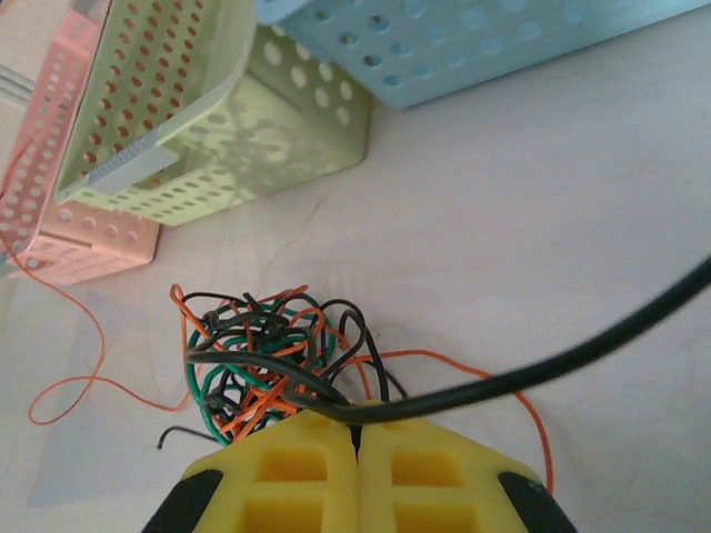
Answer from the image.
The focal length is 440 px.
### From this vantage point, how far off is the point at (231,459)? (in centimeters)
roughly 7 centimeters

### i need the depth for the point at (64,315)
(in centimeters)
roughly 45 centimeters

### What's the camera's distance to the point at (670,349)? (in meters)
roughly 0.12 meters

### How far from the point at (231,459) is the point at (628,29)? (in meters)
roughly 0.18 meters

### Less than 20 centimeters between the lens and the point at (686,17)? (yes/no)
yes

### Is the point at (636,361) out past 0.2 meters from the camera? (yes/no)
no

